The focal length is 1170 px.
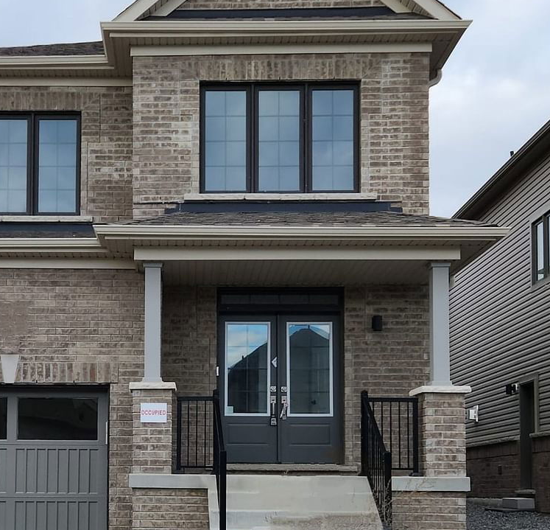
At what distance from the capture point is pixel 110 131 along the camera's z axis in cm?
1524

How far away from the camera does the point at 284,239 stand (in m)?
13.0

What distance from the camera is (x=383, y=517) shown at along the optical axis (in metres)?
12.5

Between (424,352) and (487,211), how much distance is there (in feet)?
39.2

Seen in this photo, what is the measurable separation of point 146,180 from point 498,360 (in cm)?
1204

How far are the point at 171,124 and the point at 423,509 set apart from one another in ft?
17.9

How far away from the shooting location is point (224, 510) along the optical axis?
39.0 ft

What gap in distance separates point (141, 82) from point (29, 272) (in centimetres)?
279

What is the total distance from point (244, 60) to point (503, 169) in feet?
31.3

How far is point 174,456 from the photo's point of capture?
13.1 m

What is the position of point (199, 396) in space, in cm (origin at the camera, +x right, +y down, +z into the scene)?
(-85, 148, 1308)

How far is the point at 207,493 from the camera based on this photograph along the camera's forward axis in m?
12.7

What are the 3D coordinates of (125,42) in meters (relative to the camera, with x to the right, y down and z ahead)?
(-1.86, -2.77, 14.50)

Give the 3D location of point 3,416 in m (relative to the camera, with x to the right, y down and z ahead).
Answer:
(-3.26, 1.82, 13.81)

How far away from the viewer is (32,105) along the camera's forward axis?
1521cm

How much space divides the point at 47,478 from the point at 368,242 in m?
4.68

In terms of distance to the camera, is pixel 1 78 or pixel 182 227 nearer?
pixel 182 227

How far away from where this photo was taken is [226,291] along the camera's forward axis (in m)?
14.4

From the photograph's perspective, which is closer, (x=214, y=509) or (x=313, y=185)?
(x=214, y=509)

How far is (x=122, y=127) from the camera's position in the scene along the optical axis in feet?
50.1

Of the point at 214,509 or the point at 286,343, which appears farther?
the point at 286,343
